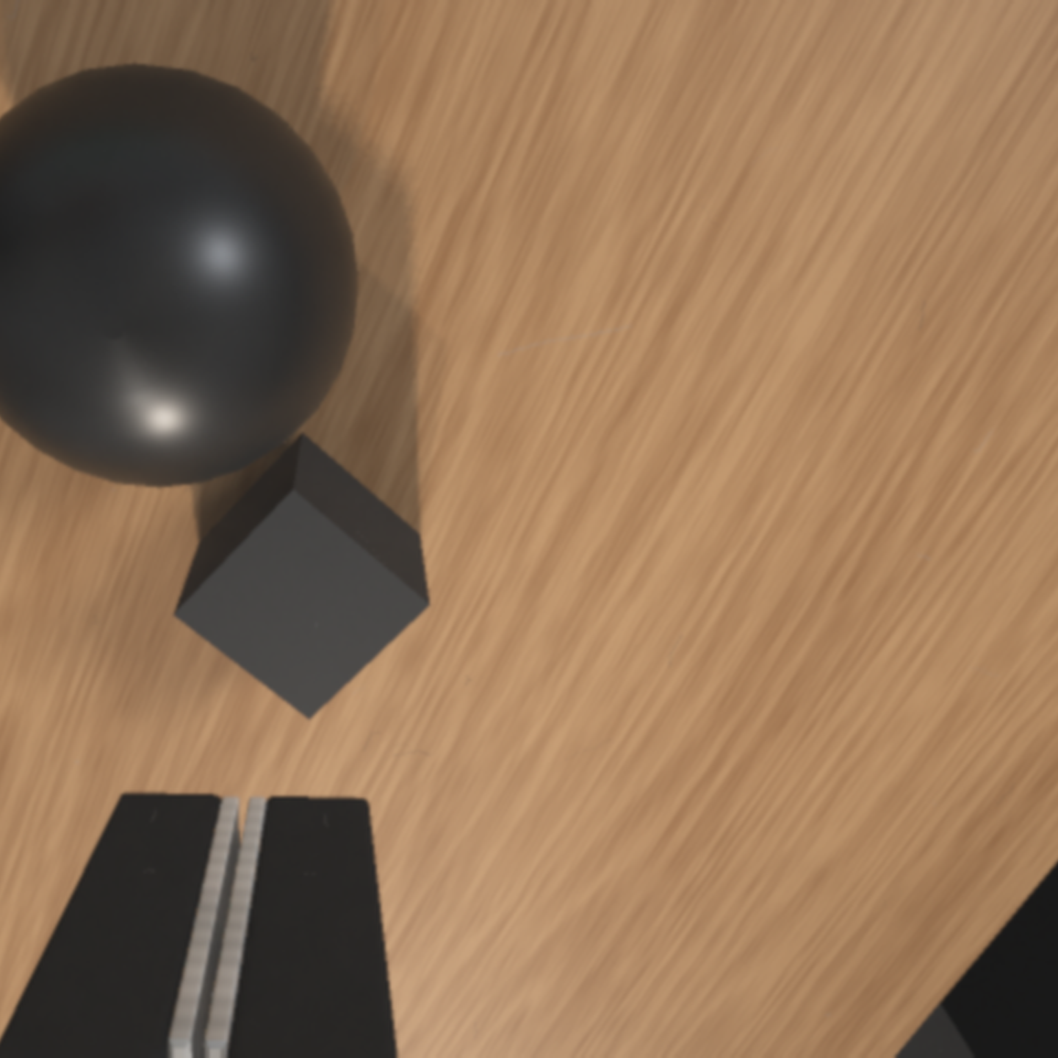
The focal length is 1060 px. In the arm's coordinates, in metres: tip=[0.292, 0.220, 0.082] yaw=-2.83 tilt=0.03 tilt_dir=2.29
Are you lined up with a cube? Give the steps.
Cube: at (305, 578)
Going straight down, the gripper lands at: (291, 568)
Offset right in the image ≈ 0.002 m
Offset up in the image ≈ -0.002 m
Image right, in the arm's axes = (cos(yaw), sin(yaw)) = (cos(-2.83), sin(-2.83)) = (-0.952, -0.307)
Image up, in the arm's axes = (-sin(yaw), cos(yaw)) = (0.307, -0.952)
Move = offset right × image right + offset up × image up = 0.002 × (-0.952, -0.307) + (-0.002) × (0.307, -0.952) = (-0.003, 0.001) m
New position = tip + move = (0.292, 0.220) + (-0.003, 0.001) = (0.289, 0.221) m
Length of the move = √((-0.003)² + 0.001²) = 0.003 m
Lined up (within 0.02 m)? 0.003 < 0.02, so yes
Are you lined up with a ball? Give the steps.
Ball: at (148, 274)
Going straight down, the gripper lands at: (291, 568)
Offset right in the image ≈ -0.015 m
Offset up in the image ≈ 0.049 m
Image right, in the arm's axes = (cos(yaw), sin(yaw)) = (cos(-2.83), sin(-2.83)) = (-0.952, -0.307)
Image up, in the arm's axes = (-sin(yaw), cos(yaw)) = (0.307, -0.952)
Move = offset right × image right + offset up × image up = -0.015 × (-0.952, -0.307) + 0.049 × (0.307, -0.952) = (0.029, -0.042) m
New position = tip + move = (0.292, 0.220) + (0.029, -0.042) = (0.321, 0.178) m
Length of the move = √(0.029² + (-0.042)²) = 0.051 m
Lined up (within 0.02 m)? 0.051 ≥ 0.02, so no
